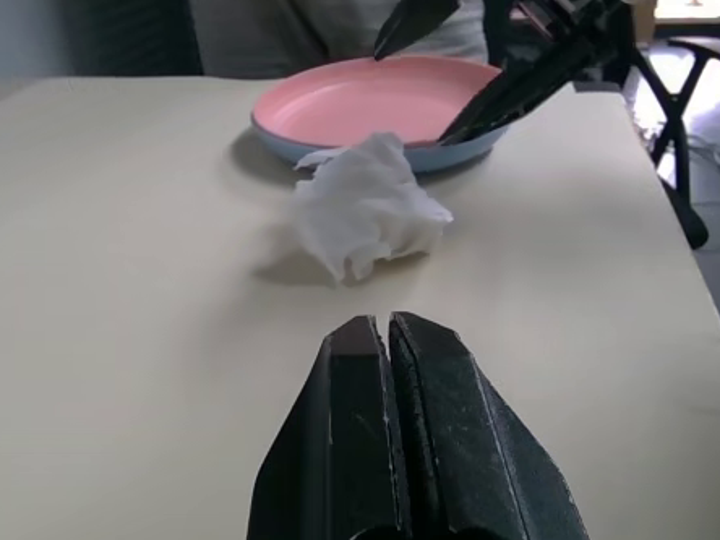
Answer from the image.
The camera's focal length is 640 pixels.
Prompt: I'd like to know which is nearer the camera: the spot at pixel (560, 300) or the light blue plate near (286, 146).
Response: the spot at pixel (560, 300)

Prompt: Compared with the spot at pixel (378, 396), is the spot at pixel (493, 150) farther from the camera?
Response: yep

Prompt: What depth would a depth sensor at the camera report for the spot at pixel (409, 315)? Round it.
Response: about 9cm

